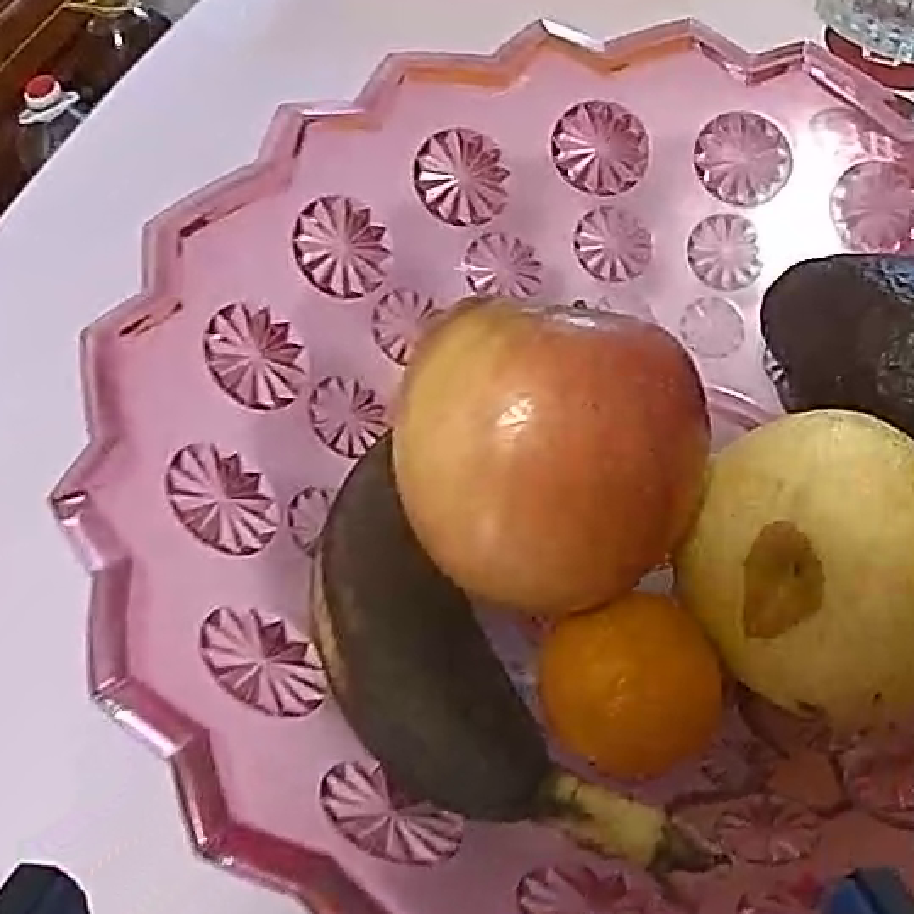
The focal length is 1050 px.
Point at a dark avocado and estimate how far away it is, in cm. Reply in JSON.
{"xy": [899, 363], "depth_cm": 22.0}
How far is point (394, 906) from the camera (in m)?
0.171
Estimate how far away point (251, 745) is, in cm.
19.2
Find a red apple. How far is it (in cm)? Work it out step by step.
Pixel: (551, 457)
Endpoints: (524, 618), (568, 309)
Apparent span = sqrt((568 - 524)^2 + (618 - 309)^2) = 312 px
Physical span: about 6.0 cm
Distance = focal length * physical span / apparent span = 1050 * 6.0 / 312 = 20.2 cm
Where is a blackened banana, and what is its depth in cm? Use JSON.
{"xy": [412, 668], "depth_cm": 20.2}
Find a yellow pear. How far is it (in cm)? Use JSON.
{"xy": [836, 567], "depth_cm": 19.7}
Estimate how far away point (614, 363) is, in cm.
19.4
